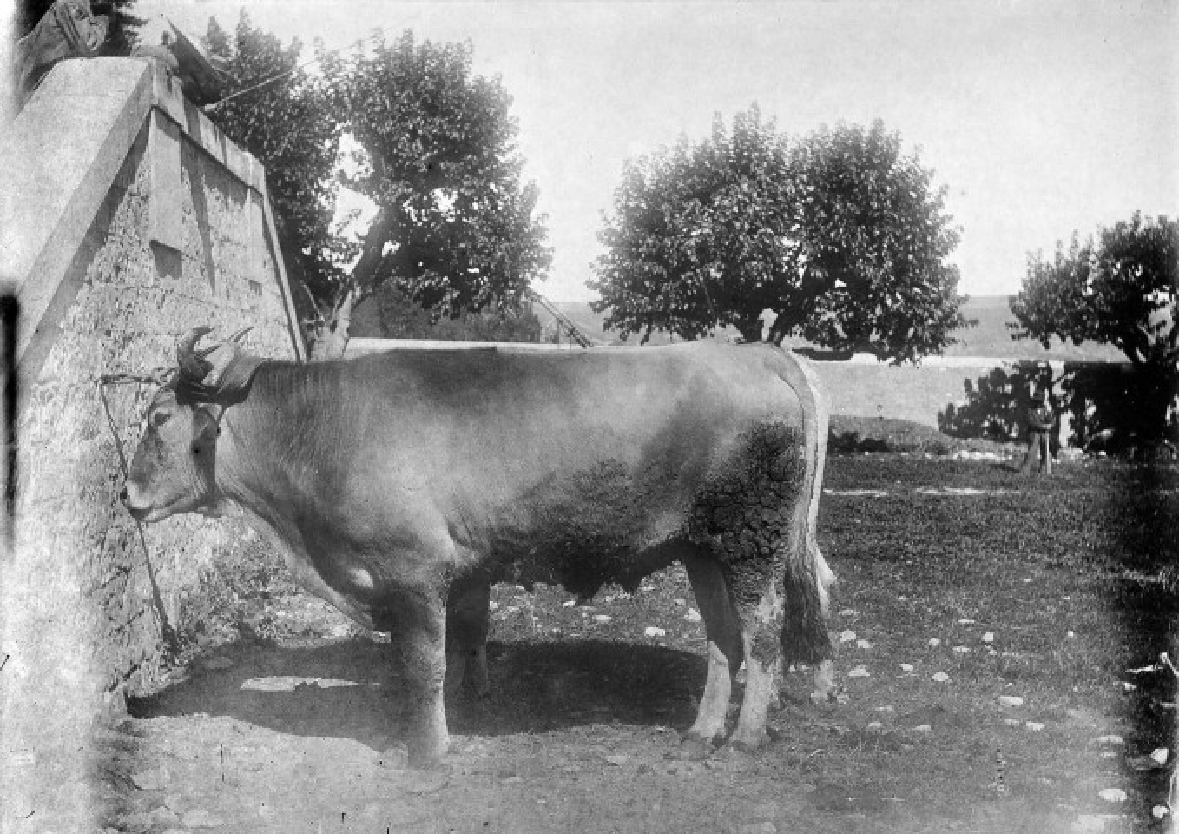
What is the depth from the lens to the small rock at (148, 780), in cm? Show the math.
Opposite edges: (132, 779), (169, 777)
Real size across the line of sight ~ 17.7 cm
Size in the image = sqrt((169 - 132)**2 + (779 - 777)**2) = 37 px
Focal length ~ 1090 px
Depth = focal length * real size / size in the image = 1090 * 17.7 / 37 = 521.4 cm
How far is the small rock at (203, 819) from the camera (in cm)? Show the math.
Opposite edges: (181, 819), (223, 819)
Real size across the line of sight ~ 18.9 cm
Size in the image = 223 - 181 = 42 px
Depth = focal length * real size / size in the image = 1090 * 18.9 / 42 = 490.5 cm
